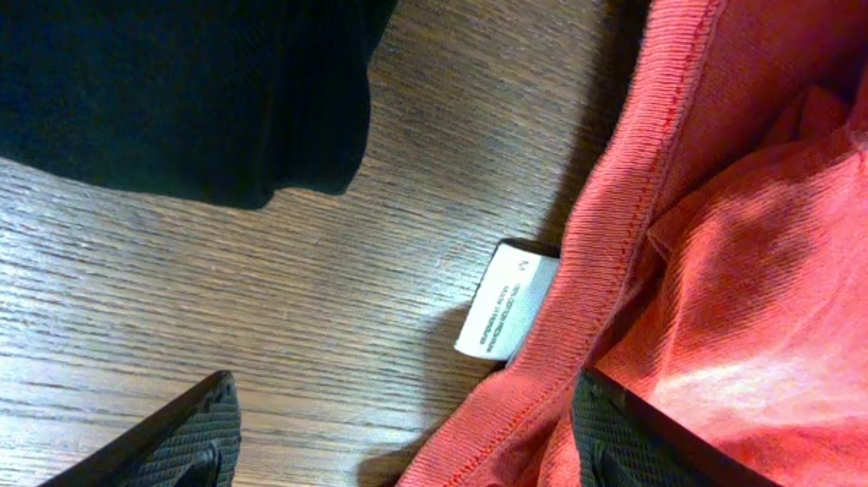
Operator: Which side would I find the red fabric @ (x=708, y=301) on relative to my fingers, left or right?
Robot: Right
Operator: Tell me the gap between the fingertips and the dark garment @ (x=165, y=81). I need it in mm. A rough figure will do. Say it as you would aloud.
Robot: Seventy-one millimetres
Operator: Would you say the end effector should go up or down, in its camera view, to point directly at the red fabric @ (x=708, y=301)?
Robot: Up
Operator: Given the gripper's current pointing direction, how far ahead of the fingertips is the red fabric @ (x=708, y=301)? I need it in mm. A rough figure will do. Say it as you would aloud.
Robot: Nine millimetres
